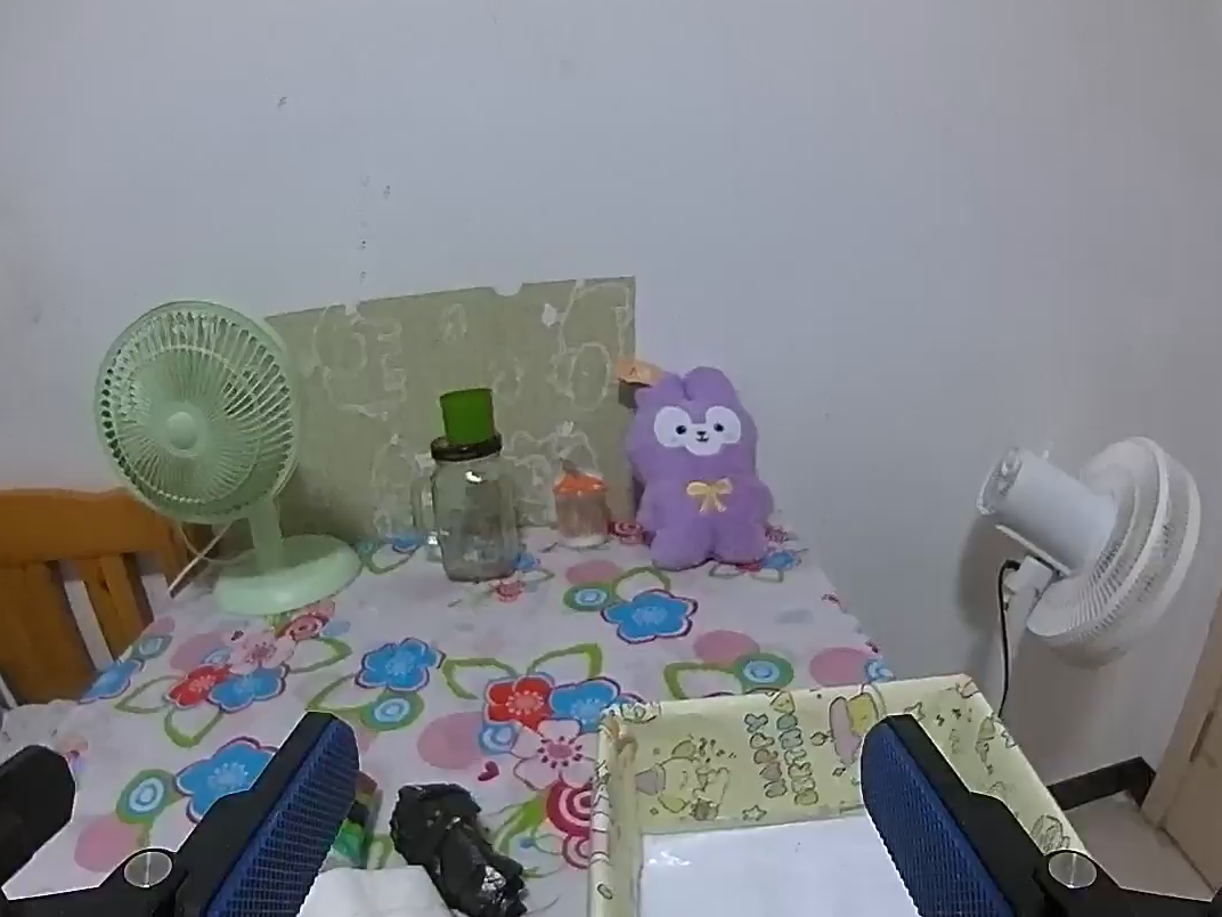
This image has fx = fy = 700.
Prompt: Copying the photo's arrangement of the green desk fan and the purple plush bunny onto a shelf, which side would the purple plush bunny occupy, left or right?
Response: Right.

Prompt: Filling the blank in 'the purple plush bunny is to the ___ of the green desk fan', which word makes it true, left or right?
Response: Right.

